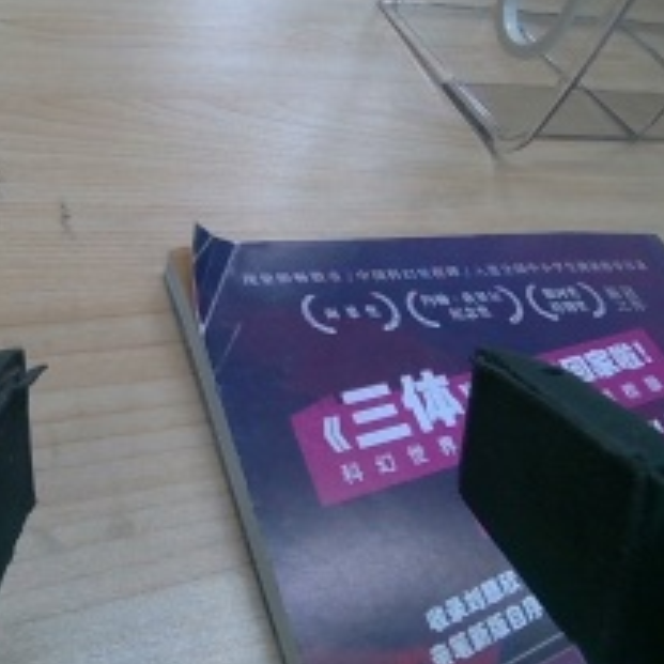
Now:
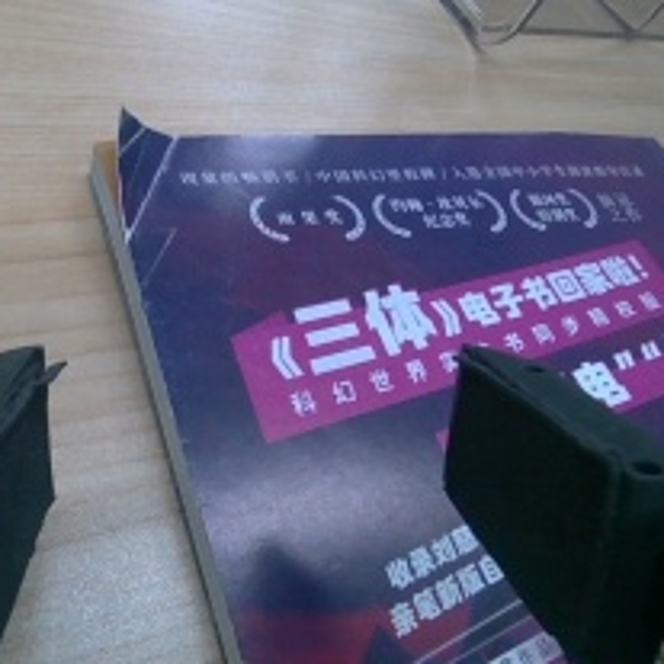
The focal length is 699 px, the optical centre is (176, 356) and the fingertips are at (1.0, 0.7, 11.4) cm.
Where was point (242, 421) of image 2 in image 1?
[301, 488]
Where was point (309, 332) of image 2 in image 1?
[355, 411]
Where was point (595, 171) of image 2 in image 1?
[602, 266]
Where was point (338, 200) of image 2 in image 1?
[376, 296]
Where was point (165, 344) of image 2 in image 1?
[236, 422]
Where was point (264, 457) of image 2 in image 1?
[321, 518]
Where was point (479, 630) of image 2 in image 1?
out of view
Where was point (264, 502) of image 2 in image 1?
[322, 556]
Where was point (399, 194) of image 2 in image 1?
[428, 290]
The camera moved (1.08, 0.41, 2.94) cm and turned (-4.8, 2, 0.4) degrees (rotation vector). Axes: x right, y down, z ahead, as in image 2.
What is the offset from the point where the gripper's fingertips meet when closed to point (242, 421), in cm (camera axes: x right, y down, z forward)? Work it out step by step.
In image 1: (301, 488)
Lens distortion: small
Without the rotation = (301, 488) rotated by (4.8, -2, -0.4) degrees = (275, 427)
Disparity in x = 275 − 242 = 33 px
Pixels from centre = 275 − 176 = 99 px
Depth = (focal length × move right − pixels from centre × move ahead) / disparity = (699 × 1.08 − 99 × 2.94) / 33 = (754.92 − 291.06) / 33 = 463.86 / 33 = 14.1 cm
Right of the camera = (x − centre x) × depth / focal length = (242 − 176) × 14.1 / 699 = 1.3 cm
Down from the camera = (y − centre y) × depth / focal length = (421 − 356) × 14.1 / 699 = 1.3 cm
Offset = (right, down, depth) − fingertips = (1.3, 1.3, 14.1) − (1.0, 0.7, 11.4) = (0.3, 0.6, 2.7) cm
Is that point where the fingertips would close? no
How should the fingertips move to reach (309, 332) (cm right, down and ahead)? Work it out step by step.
In image 1: (355, 411)
Lens distortion: small
Without the rotation = (355, 411) rotated by (4.8, -2, -0.4) degrees = (329, 351)
Disparity in x = 329 − 309 = 20 px
Pixels from centre = 329 − 176 = 153 px
Depth = (focal length × move right − pixels from centre × move ahead) / disparity = (699 × 1.08 − 153 × 2.94) / 20 = (754.92 − 449.82) / 20 = 305.1 / 20 = 15.3 cm
Right of the camera = (x − centre x) × depth / focal length = (309 − 176) × 15.3 / 699 = 2.9 cm
Down from the camera = (y − centre y) × depth / focal length = (332 − 356) × 15.3 / 699 = -0.5 cm
Offset = (right, down, depth) − fingertips = (2.9, -0.5, 15.3) − (1.0, 0.7, 11.4) = (1.9, -1.2, 3.9) cm
Is that point where the fingertips would close? no
